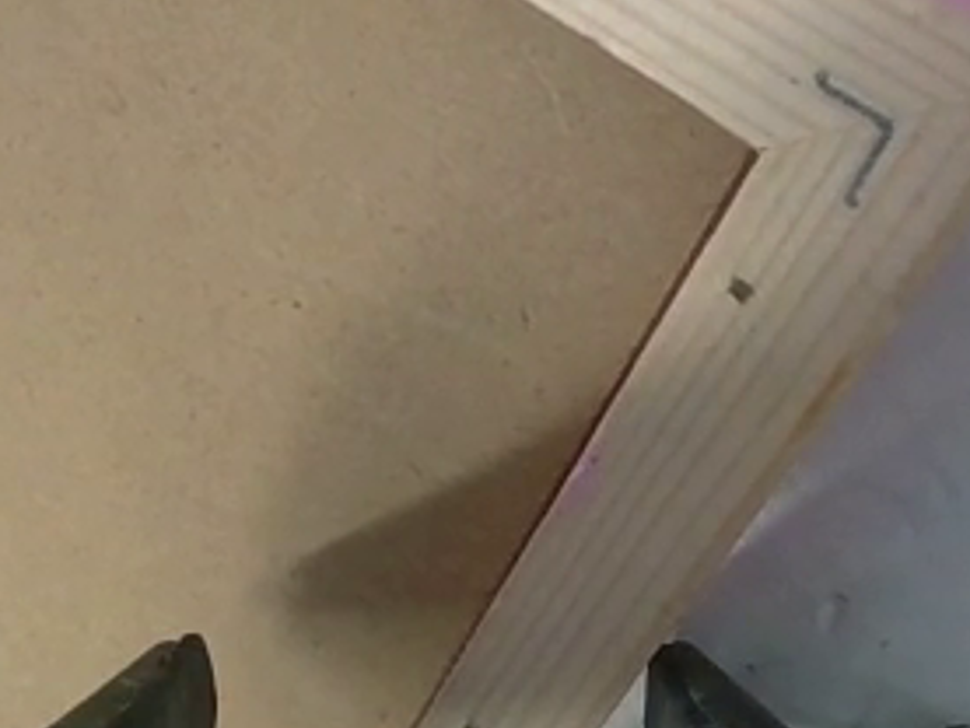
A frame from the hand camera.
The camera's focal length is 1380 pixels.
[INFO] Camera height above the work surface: 121 mm
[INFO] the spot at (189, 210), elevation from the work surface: 0 mm
